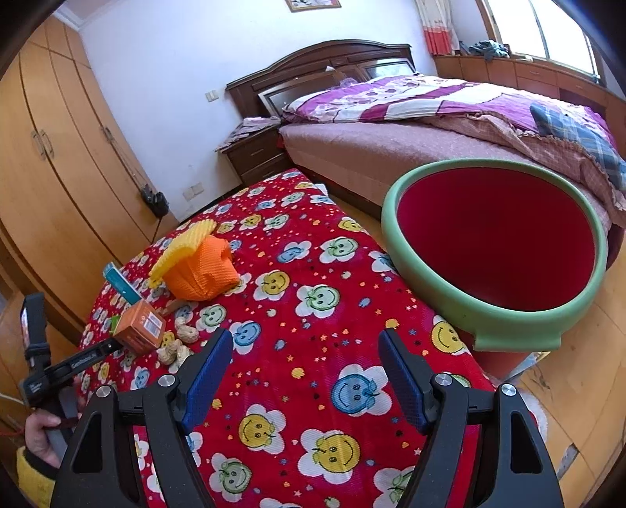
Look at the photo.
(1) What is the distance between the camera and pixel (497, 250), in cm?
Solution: Around 28.3 centimetres.
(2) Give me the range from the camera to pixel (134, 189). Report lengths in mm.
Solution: I'd estimate 1198 millimetres.
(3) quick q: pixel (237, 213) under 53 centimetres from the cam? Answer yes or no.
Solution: yes
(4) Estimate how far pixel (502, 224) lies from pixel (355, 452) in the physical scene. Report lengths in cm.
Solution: Approximately 33.5 centimetres.
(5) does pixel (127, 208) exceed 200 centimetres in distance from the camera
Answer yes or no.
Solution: no
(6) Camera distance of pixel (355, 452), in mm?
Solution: About 107 millimetres from the camera.
